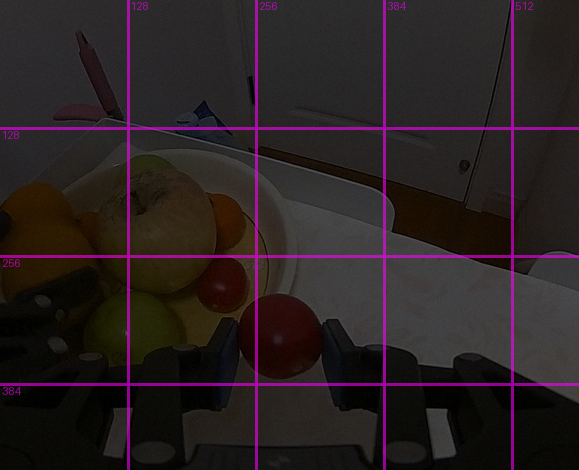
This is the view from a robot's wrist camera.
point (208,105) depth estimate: 129.7cm
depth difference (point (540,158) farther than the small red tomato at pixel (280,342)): 94.7cm
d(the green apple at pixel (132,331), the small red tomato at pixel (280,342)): 10.6cm
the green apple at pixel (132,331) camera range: 20.5cm
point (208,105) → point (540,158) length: 103.4cm
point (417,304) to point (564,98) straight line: 99.8cm
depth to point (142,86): 101.0cm
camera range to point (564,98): 91.4cm
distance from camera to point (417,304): 26.3cm
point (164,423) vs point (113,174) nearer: point (164,423)
